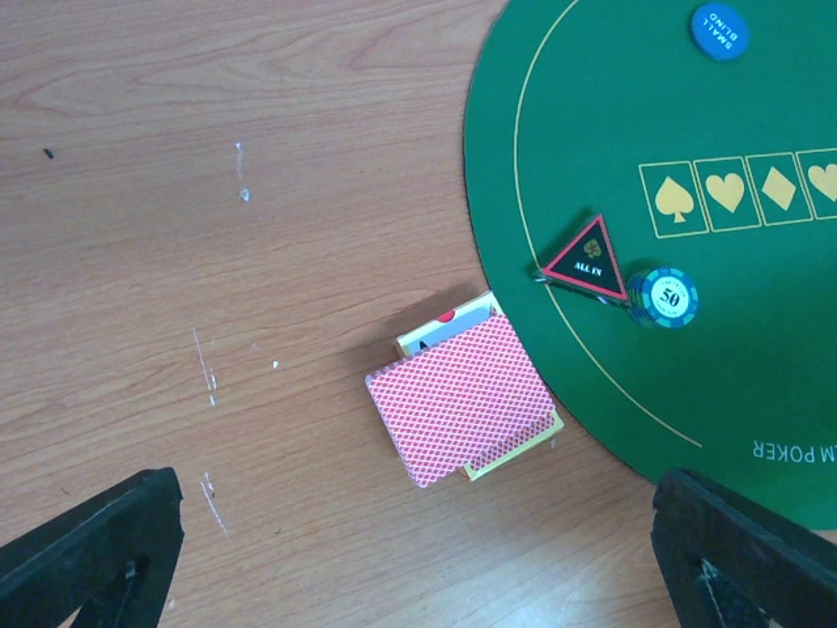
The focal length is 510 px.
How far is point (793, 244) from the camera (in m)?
0.372
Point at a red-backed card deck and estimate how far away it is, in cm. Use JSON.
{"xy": [454, 399], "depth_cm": 28.1}
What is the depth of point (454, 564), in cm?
29.6
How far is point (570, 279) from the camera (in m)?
0.327
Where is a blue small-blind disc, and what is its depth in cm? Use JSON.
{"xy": [719, 29], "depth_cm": 39.2}
